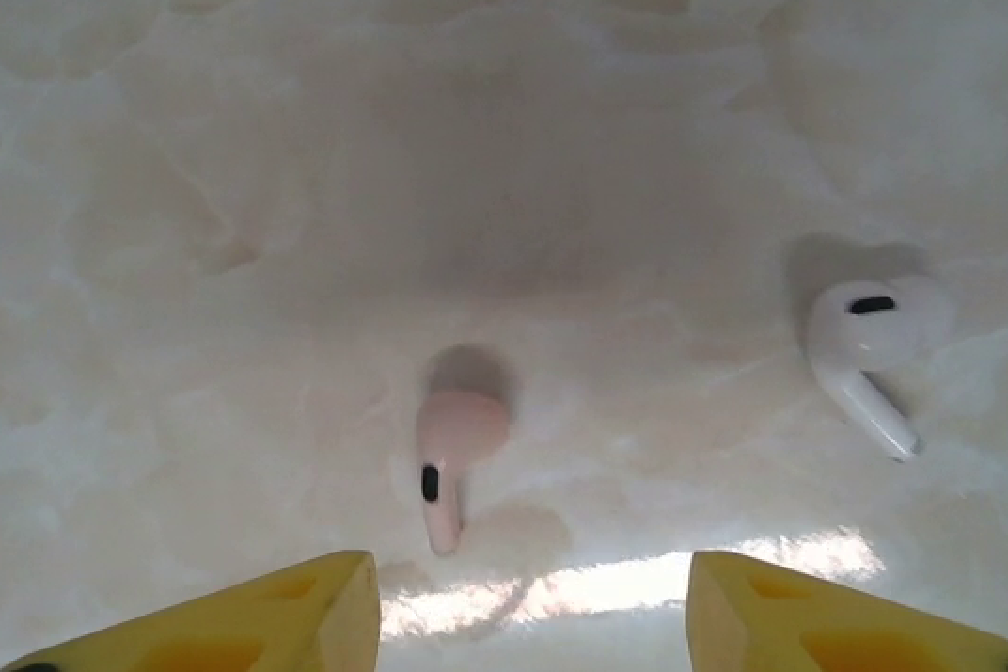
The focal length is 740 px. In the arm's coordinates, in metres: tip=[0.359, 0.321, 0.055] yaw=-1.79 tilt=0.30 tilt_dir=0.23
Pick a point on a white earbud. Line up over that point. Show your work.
White earbud: pixel (873, 339)
Where the gripper would land: (563, 455)
Gap right in the picture: about 0.049 m
Gap up in the picture: about 0.025 m
Picture right, in the arm's axes = (cos(yaw), sin(yaw)) = (cos(-1.79), sin(-1.79)) = (-0.217, -0.976)
Picture up, in the arm's axes = (-sin(yaw), cos(yaw)) = (0.976, -0.217)
Move = gap right * picture right + gap up * picture up = 0.049 * (-0.217, -0.976) + 0.025 * (0.976, -0.217) = (0.014, -0.053) m
New position = tip + move = (0.359, 0.321) + (0.014, -0.053) = (0.373, 0.268) m
Distance to move = sqrt(0.014^2 + (-0.053)^2) = 0.055 m
Lined up to begin with (within 0.02 m)? 0.055 >= 0.02, so no
